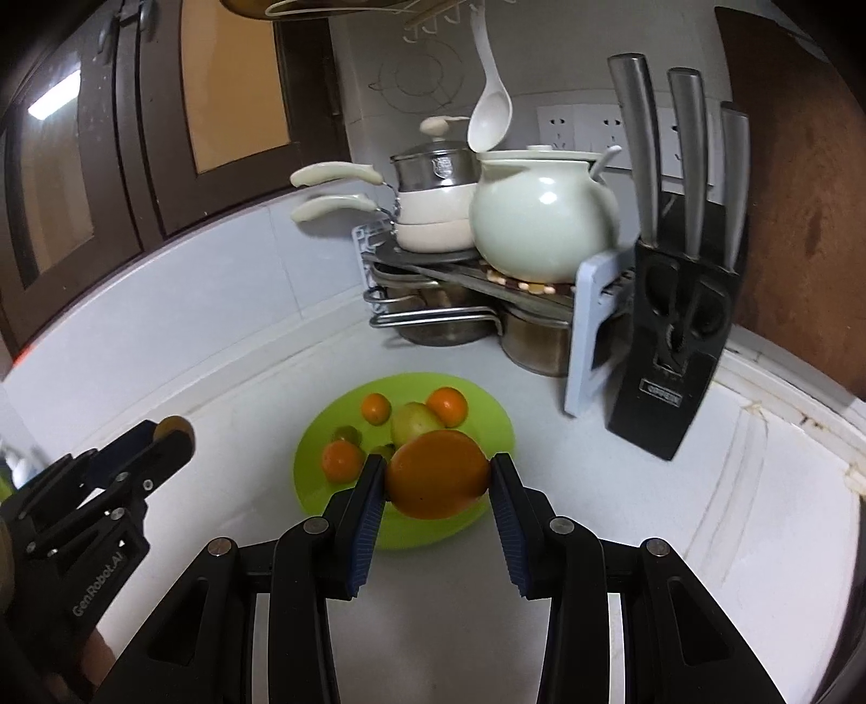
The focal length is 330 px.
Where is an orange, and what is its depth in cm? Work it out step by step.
Location: (437, 475)
Edge pixels: (391, 501), (481, 450)
Span in pixels = √((481 − 391)² + (501 − 450)²) = 103 px
Real span ≈ 3.5 cm
Depth = focal length × real span / span in pixels = 330 × 3.5 / 103 = 11.2 cm
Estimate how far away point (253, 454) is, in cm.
35.4
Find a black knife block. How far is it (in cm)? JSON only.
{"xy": [660, 399], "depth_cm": 25.3}
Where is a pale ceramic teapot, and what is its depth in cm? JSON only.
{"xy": [542, 211], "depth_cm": 24.8}
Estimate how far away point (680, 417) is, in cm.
24.1
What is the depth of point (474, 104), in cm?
36.2
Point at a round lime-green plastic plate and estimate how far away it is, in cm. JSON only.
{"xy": [488, 426], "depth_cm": 32.8}
